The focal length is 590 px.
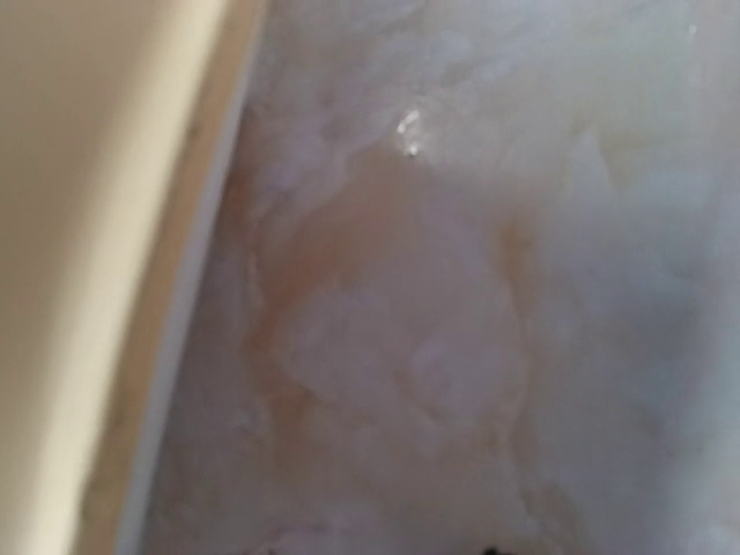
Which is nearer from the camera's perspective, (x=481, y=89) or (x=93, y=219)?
(x=481, y=89)

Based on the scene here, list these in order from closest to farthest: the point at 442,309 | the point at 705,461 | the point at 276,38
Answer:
the point at 705,461, the point at 442,309, the point at 276,38

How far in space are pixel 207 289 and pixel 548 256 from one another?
0.274ft

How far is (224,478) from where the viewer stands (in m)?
0.133

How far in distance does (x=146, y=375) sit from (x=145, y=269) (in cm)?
2.7

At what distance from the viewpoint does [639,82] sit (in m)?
0.095

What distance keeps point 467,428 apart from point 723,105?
0.071m

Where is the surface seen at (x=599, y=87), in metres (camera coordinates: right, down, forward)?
(0.042, -0.034, 0.098)

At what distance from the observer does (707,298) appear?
85 mm

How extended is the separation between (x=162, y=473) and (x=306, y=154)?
0.291 feet

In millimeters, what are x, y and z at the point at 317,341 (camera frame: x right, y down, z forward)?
(-10, 13, 124)

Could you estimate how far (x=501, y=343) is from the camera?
102mm

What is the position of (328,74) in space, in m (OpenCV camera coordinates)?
(-0.008, -0.047, 0.133)

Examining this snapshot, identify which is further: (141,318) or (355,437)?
(141,318)

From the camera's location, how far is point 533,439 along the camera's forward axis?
0.097 metres

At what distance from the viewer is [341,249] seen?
4.87 inches

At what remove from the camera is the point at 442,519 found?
0.103 m

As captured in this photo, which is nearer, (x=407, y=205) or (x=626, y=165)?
(x=626, y=165)

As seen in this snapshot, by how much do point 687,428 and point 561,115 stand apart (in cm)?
5.8

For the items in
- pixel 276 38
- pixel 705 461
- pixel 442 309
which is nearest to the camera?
pixel 705 461

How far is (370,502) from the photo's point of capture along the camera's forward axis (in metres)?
0.112

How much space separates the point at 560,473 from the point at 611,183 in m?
0.050

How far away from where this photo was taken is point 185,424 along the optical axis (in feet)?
0.465
